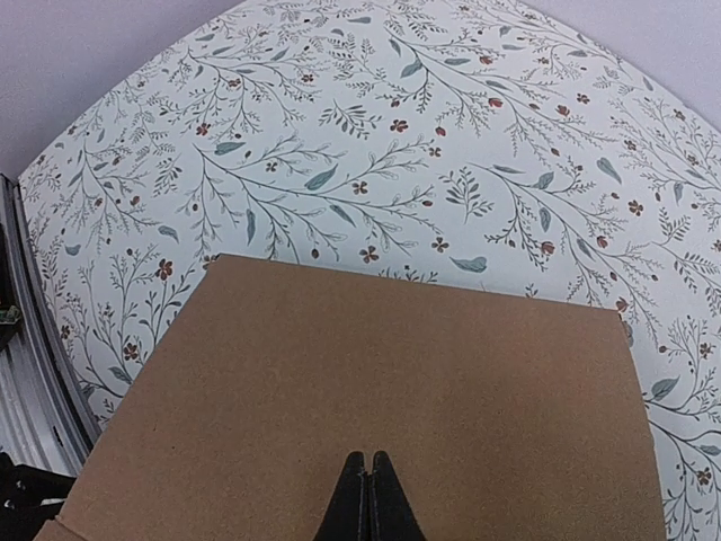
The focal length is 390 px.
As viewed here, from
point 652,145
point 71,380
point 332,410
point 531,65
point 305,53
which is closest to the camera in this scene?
point 332,410

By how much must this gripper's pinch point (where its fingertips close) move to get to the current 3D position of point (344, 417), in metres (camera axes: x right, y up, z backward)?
(-0.009, -0.009, -0.059)

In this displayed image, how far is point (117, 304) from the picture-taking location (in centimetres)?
29.6

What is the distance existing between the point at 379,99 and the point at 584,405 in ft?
1.06

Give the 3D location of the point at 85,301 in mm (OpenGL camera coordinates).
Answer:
(-265, -32, -301)

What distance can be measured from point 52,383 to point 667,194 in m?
0.62

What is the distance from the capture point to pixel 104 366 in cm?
27.3

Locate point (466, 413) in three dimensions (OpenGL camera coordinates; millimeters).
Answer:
(46, -64, -157)

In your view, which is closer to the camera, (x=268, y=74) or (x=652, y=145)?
(x=652, y=145)

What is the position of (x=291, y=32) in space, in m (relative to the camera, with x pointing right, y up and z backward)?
(-0.093, 0.309, -0.432)

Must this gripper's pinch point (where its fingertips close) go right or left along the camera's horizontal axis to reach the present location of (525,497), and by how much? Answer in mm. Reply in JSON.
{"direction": "right", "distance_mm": 63}

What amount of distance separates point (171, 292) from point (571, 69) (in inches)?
19.07

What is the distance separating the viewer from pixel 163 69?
0.44m

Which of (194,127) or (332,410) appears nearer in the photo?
(332,410)

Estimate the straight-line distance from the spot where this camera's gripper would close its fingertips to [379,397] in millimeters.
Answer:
70

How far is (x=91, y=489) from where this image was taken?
0.11 metres

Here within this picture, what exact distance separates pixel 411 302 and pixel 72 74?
1.893 ft

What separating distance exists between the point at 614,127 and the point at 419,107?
0.691 feet

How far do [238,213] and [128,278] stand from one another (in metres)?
0.12

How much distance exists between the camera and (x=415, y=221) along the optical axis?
0.30 m

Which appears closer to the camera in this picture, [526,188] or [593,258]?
[593,258]

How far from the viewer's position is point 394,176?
32.0 cm

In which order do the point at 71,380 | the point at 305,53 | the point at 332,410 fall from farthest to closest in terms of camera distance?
1. the point at 305,53
2. the point at 71,380
3. the point at 332,410

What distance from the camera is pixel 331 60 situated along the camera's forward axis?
396 millimetres

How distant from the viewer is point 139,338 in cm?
28.2

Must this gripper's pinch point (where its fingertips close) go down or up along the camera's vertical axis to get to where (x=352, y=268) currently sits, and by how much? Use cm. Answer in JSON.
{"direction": "up", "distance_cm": 5.2}

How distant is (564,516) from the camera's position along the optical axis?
0.383ft
